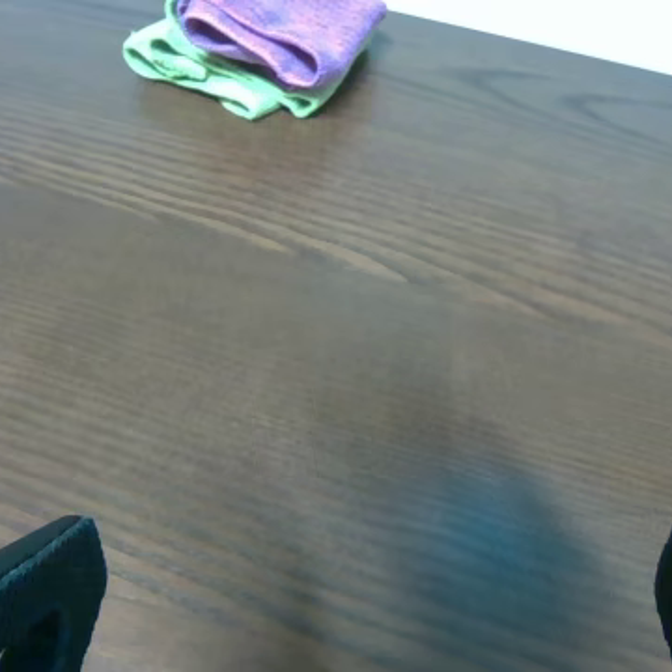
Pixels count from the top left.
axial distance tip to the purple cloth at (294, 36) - 13.4 inches.
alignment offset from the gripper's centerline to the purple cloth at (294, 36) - Left 2.0 inches, up 2.9 inches.
